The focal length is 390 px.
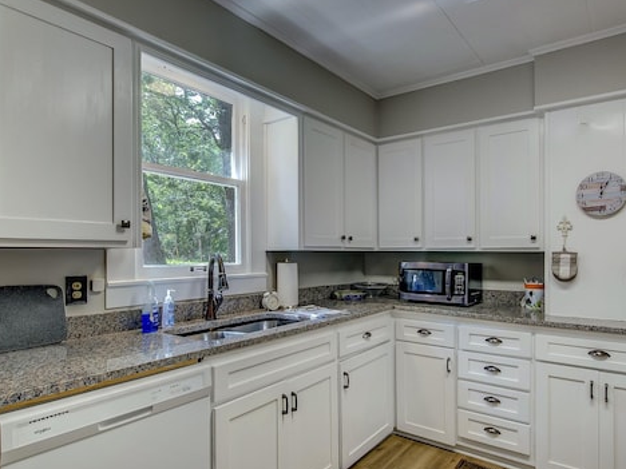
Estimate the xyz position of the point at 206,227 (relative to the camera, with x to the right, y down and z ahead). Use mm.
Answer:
(-643, -37, 2517)

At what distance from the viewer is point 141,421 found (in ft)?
4.51

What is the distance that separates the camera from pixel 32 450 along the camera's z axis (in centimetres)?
115

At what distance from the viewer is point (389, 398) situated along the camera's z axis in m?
2.71

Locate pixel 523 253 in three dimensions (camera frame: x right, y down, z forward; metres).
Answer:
(1.57, 0.14, 2.79)

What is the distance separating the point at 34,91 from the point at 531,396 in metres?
2.80

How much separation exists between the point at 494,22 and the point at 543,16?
268mm

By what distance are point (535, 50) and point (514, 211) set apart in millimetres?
1061

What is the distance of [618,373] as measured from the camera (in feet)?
6.31

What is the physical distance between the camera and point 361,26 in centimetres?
237

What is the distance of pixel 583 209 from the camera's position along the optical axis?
2.27 meters

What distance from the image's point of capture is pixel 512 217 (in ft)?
8.67

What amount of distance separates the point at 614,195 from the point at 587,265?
17.1 inches

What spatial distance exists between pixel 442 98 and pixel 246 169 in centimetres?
161

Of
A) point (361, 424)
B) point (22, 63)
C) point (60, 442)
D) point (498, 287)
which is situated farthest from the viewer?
point (498, 287)

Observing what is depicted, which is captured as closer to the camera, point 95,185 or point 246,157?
point 95,185

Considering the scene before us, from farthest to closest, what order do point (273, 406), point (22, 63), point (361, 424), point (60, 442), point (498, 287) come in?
point (498, 287) → point (361, 424) → point (273, 406) → point (22, 63) → point (60, 442)

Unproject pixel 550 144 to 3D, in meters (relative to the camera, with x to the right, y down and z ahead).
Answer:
(1.53, -0.58, 2.42)

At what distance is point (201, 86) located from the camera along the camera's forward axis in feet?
8.12

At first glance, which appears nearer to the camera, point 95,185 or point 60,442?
point 60,442

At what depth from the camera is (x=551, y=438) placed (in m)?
2.12

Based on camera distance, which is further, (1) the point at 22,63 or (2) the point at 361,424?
(2) the point at 361,424

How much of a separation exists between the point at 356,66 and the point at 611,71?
162cm
